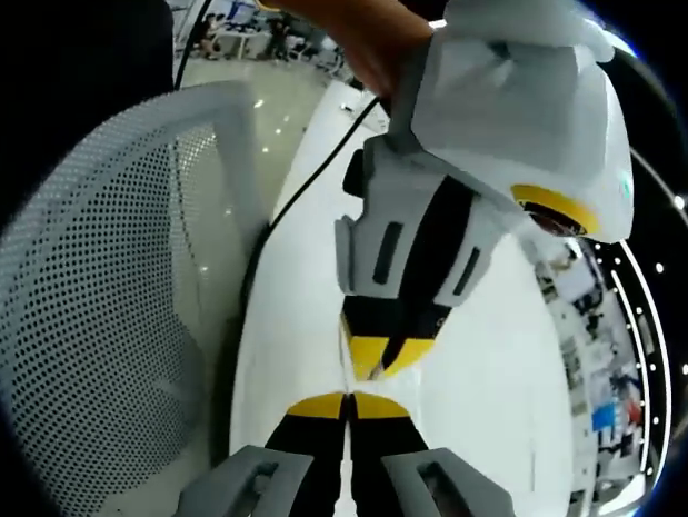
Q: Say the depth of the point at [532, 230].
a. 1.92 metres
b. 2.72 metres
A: a
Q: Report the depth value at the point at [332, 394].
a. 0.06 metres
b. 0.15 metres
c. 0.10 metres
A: c
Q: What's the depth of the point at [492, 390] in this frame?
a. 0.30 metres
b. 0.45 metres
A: a
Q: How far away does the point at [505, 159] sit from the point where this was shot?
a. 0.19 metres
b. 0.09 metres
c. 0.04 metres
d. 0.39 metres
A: c
